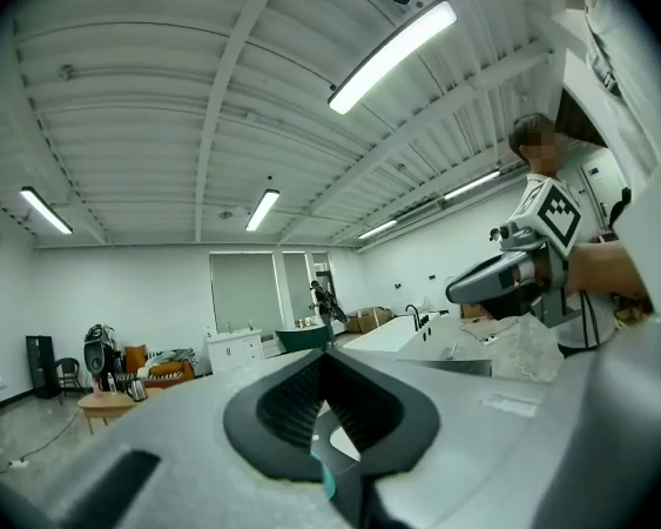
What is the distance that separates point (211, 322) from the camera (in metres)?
3.08

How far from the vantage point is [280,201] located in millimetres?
2936

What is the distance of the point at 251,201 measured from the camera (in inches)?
106.96

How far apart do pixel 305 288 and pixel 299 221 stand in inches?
77.80

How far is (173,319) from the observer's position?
258.2 cm

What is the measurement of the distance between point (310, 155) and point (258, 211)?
1.09 meters

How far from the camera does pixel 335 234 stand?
5.23 meters

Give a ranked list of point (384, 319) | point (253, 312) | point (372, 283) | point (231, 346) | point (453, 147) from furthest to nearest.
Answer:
point (372, 283) → point (384, 319) → point (253, 312) → point (231, 346) → point (453, 147)

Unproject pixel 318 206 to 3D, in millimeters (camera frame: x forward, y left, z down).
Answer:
(3129, 206, -1062)

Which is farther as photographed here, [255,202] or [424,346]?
[255,202]

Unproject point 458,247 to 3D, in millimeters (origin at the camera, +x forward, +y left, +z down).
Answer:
(4162, -3376, -446)

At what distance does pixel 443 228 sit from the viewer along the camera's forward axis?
440.8cm

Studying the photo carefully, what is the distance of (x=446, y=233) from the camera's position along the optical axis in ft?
14.26

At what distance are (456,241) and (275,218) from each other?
14.866 feet

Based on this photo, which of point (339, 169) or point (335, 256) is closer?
point (339, 169)

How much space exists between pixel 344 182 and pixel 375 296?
14.389 feet

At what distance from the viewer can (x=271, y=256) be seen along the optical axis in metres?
4.46

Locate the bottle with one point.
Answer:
(329, 488)
